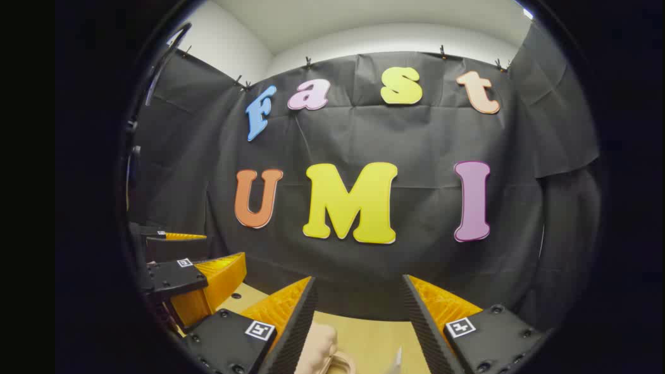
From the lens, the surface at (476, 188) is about 645 millimetres away.
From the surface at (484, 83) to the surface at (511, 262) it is 949 millimetres.
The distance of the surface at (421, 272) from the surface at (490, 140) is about 669 millimetres.
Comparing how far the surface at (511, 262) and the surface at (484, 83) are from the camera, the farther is the surface at (484, 83).
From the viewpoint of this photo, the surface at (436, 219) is 680 millimetres away.
